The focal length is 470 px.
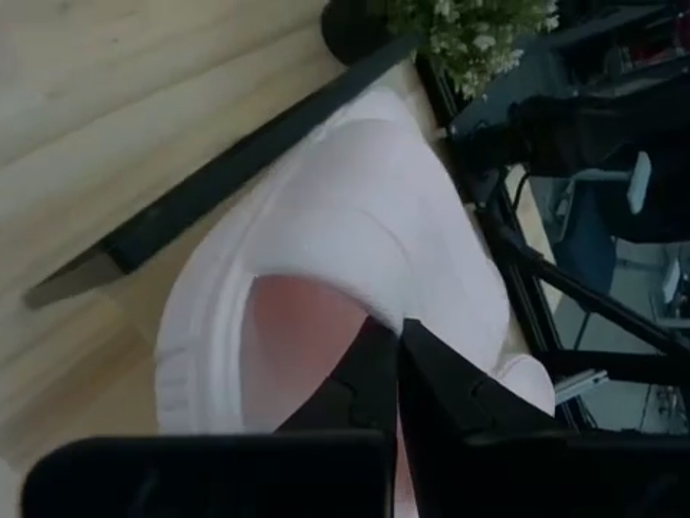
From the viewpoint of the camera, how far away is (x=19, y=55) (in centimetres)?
27.6

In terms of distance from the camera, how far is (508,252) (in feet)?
2.14

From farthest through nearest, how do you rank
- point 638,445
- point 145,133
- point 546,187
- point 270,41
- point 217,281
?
1. point 546,187
2. point 270,41
3. point 145,133
4. point 217,281
5. point 638,445

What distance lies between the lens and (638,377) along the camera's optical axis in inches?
25.39

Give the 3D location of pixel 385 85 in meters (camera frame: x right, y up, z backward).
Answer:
(0.046, 0.193, -0.518)

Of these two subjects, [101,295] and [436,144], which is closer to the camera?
[101,295]

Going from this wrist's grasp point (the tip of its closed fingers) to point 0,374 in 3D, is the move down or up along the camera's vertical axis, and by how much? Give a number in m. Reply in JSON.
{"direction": "down", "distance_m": 0.045}

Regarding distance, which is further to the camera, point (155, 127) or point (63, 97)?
point (155, 127)

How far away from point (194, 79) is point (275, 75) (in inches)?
3.14

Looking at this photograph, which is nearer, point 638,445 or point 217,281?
point 638,445

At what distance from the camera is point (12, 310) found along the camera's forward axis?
10.48 inches

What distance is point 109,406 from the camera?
0.30m

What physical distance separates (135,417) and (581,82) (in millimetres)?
2794

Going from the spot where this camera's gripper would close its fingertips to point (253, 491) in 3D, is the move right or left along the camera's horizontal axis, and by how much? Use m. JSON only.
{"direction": "left", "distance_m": 0.019}

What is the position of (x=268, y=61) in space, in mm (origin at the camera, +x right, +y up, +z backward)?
(-67, 172, -405)

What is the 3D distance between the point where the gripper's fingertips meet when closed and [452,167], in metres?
0.53

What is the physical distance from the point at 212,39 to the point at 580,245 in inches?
76.08

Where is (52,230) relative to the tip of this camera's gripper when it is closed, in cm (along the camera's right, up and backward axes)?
(-18.9, 3.7, -17.3)

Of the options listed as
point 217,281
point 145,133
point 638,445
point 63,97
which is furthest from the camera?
point 145,133

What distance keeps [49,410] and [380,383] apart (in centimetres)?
28.2

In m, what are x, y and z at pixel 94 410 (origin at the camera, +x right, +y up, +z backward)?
(-0.158, -0.096, -0.292)

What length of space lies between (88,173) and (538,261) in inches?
21.82

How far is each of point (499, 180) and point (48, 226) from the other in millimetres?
515

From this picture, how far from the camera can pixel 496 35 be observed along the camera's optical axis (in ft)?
1.17

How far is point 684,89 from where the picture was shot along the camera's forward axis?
0.46 m

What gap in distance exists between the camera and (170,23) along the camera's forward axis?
0.34 m

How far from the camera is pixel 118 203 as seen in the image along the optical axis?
310 mm
